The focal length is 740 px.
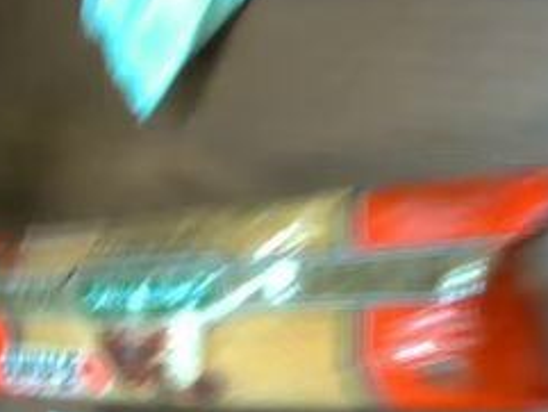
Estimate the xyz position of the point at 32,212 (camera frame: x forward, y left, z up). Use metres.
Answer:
(0.387, 0.129, -0.004)

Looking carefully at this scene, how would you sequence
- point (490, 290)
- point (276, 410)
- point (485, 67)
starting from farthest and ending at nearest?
1. point (276, 410)
2. point (485, 67)
3. point (490, 290)

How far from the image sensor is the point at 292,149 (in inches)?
11.88

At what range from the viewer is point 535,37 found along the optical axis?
0.252 metres

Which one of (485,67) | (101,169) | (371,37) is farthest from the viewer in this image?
(101,169)

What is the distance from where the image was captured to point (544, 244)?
0.250 meters

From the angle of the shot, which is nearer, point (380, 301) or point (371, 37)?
point (380, 301)

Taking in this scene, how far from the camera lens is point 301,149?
30.0 centimetres

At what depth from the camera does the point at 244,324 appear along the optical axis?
0.871 feet

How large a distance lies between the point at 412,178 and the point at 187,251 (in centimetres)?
8.8

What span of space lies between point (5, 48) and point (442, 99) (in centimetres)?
24.3

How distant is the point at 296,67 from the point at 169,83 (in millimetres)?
51

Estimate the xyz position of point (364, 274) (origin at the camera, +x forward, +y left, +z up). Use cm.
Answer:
(23.8, -2.9, -2.2)

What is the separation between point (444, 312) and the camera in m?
0.221

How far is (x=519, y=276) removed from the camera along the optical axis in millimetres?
231

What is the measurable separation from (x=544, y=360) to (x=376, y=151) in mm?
96

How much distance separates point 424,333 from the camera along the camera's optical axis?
0.740 feet

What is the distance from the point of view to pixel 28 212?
389mm

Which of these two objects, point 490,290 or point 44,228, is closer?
point 490,290

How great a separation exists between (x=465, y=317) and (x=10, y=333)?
21.7 centimetres

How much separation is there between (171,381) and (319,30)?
0.149m

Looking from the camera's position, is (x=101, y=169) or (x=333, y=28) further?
(x=101, y=169)

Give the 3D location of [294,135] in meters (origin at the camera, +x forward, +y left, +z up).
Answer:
(0.301, -0.008, 0.028)
